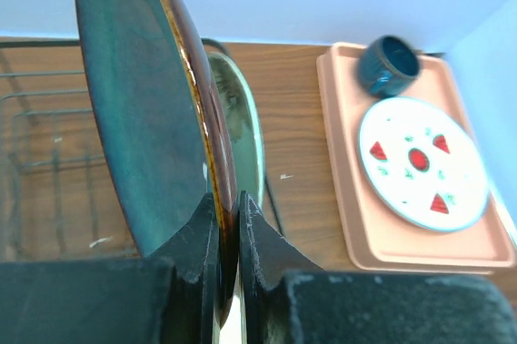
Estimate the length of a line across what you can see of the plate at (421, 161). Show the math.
Actual size: about 21.0 cm
Edge pixels: (368, 110), (477, 219)
Apparent size = sqrt((477 - 368)^2 + (219 - 110)^2) = 154 px
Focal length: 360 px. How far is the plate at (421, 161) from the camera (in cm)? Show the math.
Depth = focal length * actual size / apparent size = 360 * 21.0 / 154 = 49.1 cm
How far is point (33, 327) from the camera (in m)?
0.031
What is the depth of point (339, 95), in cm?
50.4
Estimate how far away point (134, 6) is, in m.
0.158
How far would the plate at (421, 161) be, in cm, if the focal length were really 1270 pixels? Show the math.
Depth = focal length * actual size / apparent size = 1270 * 21.0 / 154 = 173.2 cm
